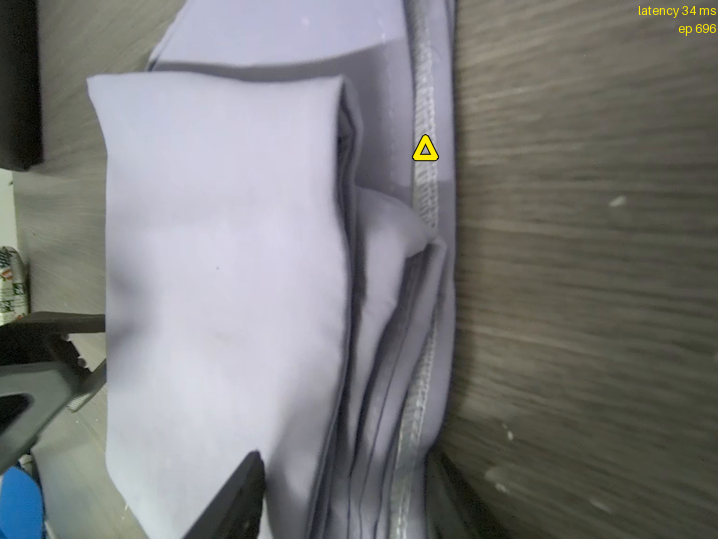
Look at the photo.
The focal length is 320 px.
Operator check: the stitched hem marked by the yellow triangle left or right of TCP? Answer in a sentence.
In the photo, the stitched hem marked by the yellow triangle is found to the right of the gripper.

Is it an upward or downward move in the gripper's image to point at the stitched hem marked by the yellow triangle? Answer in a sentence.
Per the wrist feed, pointing the jaws at the stitched hem marked by the yellow triangle needs a move up.

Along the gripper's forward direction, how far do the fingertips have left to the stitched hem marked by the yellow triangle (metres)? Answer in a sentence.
In the gripper's forward direction, the gap from the tips to the stitched hem marked by the yellow triangle measures 0.029 meters.

